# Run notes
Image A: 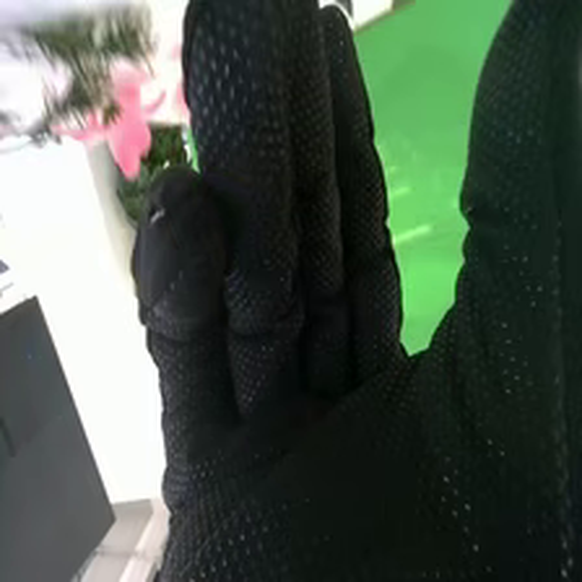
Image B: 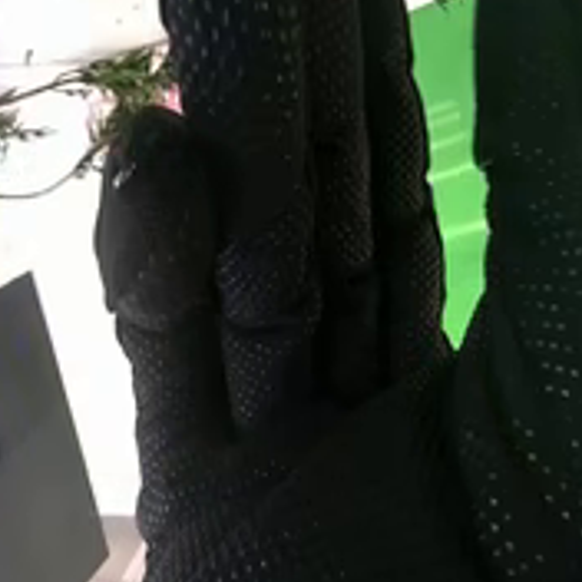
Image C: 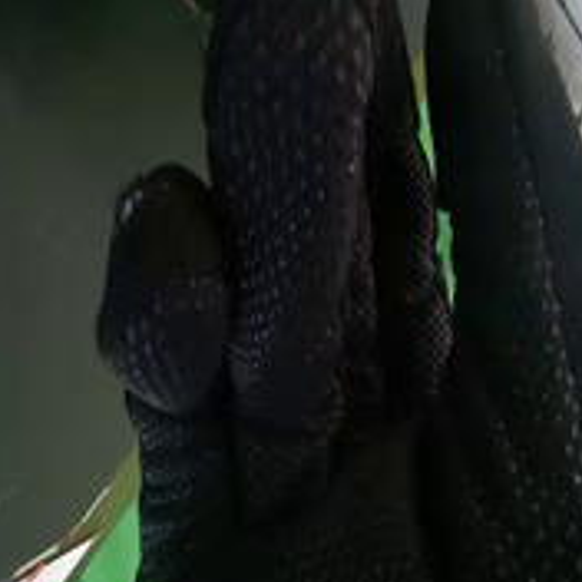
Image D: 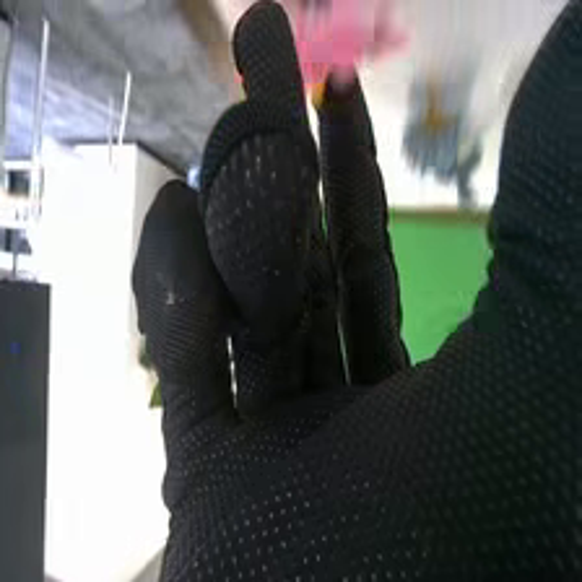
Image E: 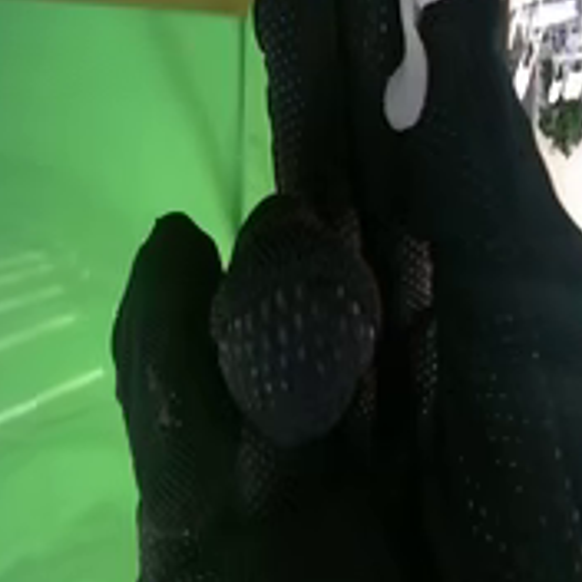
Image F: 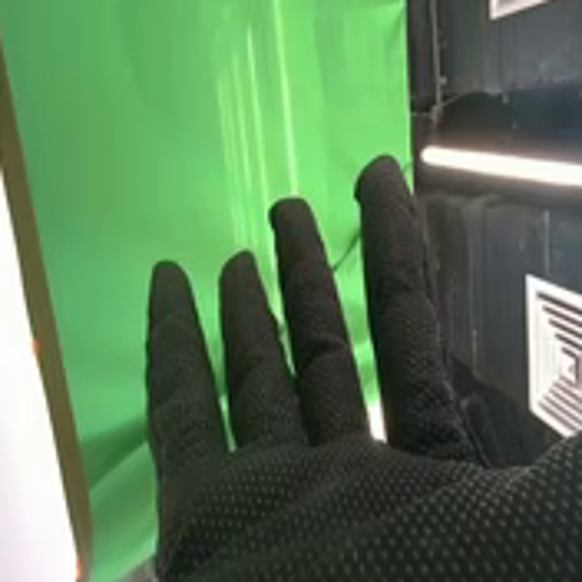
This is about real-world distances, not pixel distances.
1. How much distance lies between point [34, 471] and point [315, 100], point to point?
939 mm.
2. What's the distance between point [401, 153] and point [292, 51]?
422 mm.
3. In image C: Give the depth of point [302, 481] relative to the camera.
69 mm.
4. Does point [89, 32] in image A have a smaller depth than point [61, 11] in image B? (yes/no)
No.
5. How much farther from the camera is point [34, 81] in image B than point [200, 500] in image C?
65 mm.
